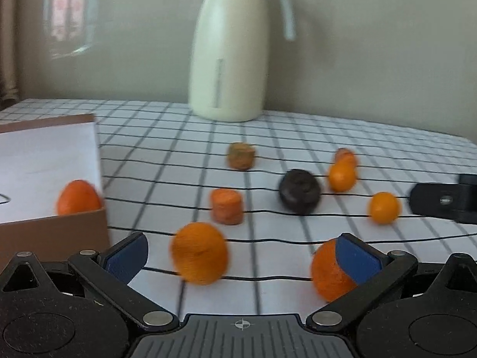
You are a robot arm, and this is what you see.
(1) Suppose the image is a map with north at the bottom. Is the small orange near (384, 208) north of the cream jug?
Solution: yes
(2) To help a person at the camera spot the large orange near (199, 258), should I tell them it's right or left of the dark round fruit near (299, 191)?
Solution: left
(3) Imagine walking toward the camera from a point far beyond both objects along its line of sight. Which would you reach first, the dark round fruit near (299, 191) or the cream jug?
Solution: the cream jug
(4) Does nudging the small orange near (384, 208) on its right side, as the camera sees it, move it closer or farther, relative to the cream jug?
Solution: closer
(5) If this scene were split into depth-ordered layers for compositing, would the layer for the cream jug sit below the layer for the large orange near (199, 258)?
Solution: yes
